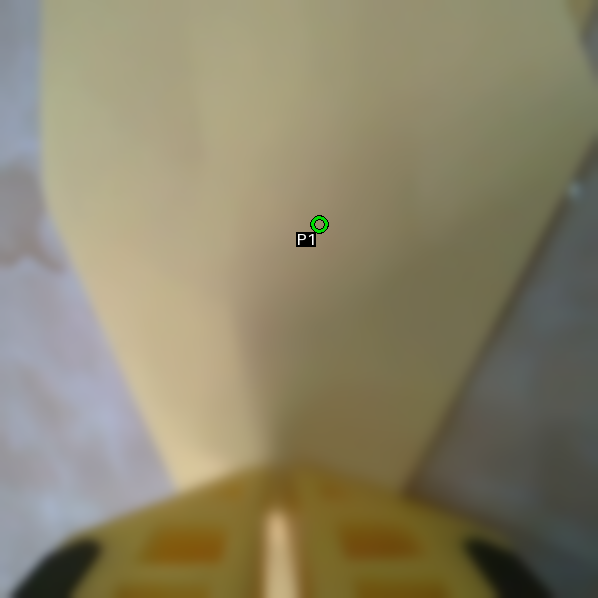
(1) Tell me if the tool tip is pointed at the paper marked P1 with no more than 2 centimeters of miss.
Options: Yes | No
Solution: No
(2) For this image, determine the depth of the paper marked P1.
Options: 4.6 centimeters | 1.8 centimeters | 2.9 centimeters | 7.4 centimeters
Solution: 7.4 centimeters
